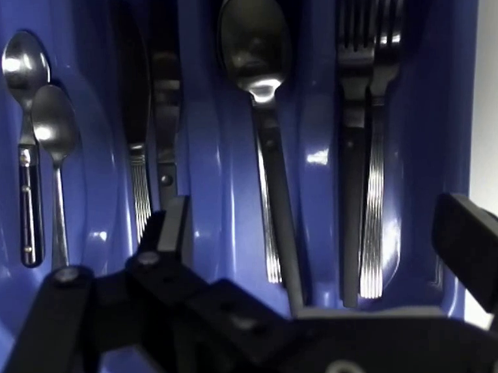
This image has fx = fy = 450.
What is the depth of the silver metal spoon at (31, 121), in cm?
28.9
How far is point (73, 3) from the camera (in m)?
0.239
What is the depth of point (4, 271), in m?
0.280
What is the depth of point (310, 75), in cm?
24.0
